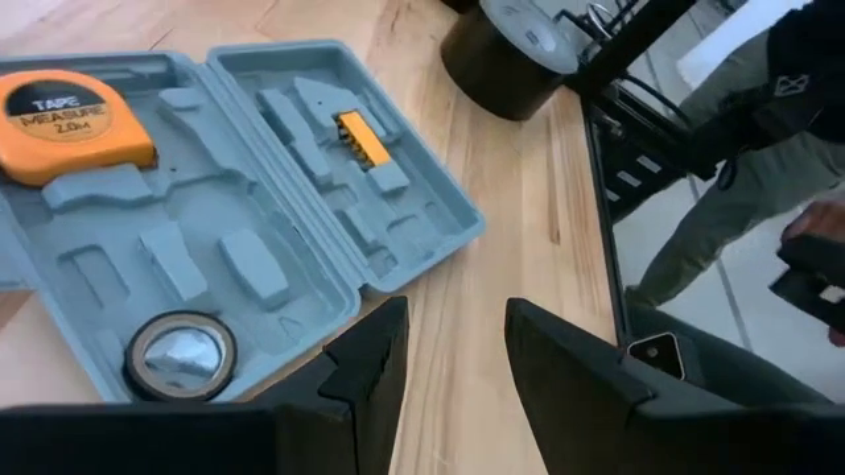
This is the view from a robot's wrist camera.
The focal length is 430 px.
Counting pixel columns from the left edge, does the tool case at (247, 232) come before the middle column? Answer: Yes
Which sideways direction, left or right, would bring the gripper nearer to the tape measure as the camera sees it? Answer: Left
